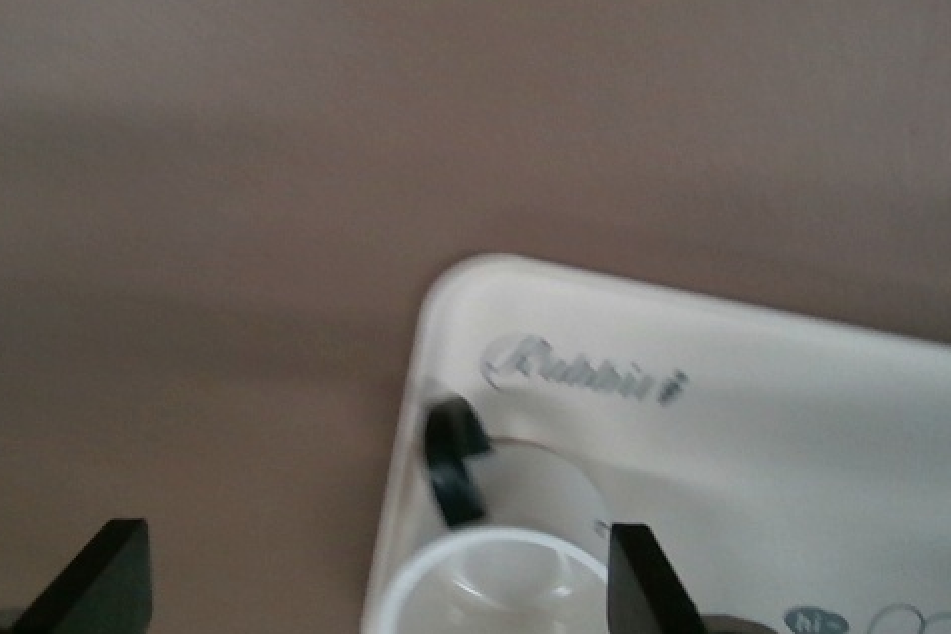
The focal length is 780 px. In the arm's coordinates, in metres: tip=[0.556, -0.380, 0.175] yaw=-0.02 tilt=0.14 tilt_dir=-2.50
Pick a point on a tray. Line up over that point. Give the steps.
Tray: at (823, 442)
Going straight down, the gripper lands at: (449, 339)
Offset right in the picture ≈ 0.161 m
Offset up in the picture ≈ -0.046 m
Picture right, in the arm's axes = (cos(yaw), sin(yaw)) = (cos(-0.02), sin(-0.02)) = (1.000, -0.020)
Picture up, in the arm's axes = (-sin(yaw), cos(yaw)) = (0.020, 1.000)
Move = offset right × picture right + offset up × picture up = 0.161 × (1.000, -0.020) + (-0.046) × (0.020, 1.000) = (0.160, -0.049) m
Target = tip + move = (0.556, -0.380) + (0.160, -0.049) = (0.716, -0.429) m
Distance to move = √(0.160² + (-0.049)²) = 0.167 m
Already lined up (within 0.02 m)? 0.167 ≥ 0.02, so no
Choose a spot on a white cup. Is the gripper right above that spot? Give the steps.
White cup: at (506, 632)
Going straight down, the gripper lands at: (449, 339)
Offset right in the picture ≈ 0.025 m
Offset up in the picture ≈ -0.133 m
Picture right, in the arm's axes = (cos(yaw), sin(yaw)) = (cos(-0.02), sin(-0.02)) = (1.000, -0.020)
Picture up, in the arm's axes = (-sin(yaw), cos(yaw)) = (0.020, 1.000)
Move = offset right × picture right + offset up × picture up = 0.025 × (1.000, -0.020) + (-0.133) × (0.020, 1.000) = (0.022, -0.134) m
Target = tip + move = (0.556, -0.380) + (0.022, -0.134) = (0.578, -0.514) m
Distance to move = √(0.022² + (-0.134)²) = 0.136 m
Lined up (within 0.02 m)? 0.136 ≥ 0.02, so no
